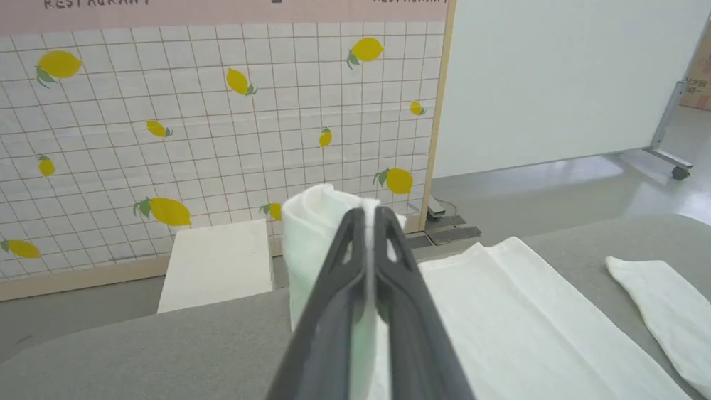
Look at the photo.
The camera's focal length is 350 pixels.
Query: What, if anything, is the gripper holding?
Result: A pale, cloth-like item
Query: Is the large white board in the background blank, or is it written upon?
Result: It is blank
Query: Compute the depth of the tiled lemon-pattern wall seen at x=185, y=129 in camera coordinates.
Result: 76.3 cm
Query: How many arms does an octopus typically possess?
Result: An octopus typically possesses eight arms.
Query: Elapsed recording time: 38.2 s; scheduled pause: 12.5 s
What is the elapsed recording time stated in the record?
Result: 38.2 s
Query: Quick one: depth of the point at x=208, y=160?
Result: 81.4 cm
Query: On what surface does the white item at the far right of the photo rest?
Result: On the grey tabletop
